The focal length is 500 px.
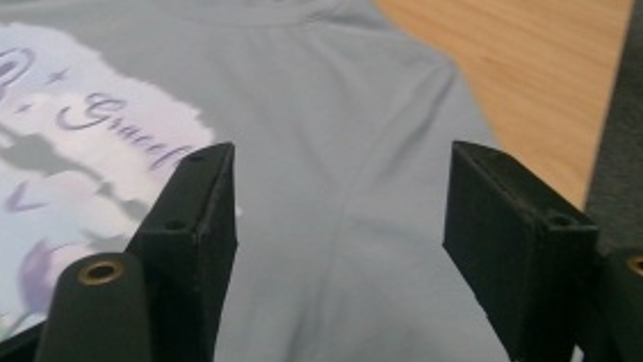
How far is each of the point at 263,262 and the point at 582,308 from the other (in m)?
0.16

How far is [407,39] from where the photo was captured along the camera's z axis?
12.45 inches

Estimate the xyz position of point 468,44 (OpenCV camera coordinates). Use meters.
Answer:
(0.096, -0.090, 0.325)

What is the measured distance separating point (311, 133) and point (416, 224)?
0.07 meters

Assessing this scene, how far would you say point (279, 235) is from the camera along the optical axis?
0.23 meters

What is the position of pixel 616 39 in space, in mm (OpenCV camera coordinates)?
(207, -100, 351)

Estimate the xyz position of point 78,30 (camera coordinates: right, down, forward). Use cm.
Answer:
(-14.1, -8.7, 27.4)

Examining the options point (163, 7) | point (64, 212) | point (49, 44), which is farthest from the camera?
point (163, 7)

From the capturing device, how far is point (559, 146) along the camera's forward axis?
11.44 inches

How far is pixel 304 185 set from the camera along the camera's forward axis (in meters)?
0.25

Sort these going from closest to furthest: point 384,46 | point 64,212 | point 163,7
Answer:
point 64,212 → point 163,7 → point 384,46

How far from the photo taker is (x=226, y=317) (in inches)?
8.21

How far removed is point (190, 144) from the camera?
0.25 meters

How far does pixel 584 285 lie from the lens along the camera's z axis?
7.4 cm

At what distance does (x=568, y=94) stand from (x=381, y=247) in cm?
17.1

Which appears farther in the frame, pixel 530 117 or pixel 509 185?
pixel 530 117

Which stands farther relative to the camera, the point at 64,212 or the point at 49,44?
the point at 49,44

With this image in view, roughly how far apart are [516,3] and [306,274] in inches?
10.28

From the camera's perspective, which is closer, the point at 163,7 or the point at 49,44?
the point at 49,44

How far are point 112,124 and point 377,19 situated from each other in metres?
0.17

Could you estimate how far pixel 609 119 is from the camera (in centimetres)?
122.0

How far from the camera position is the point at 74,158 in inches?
9.20

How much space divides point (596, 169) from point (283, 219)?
42.94 inches
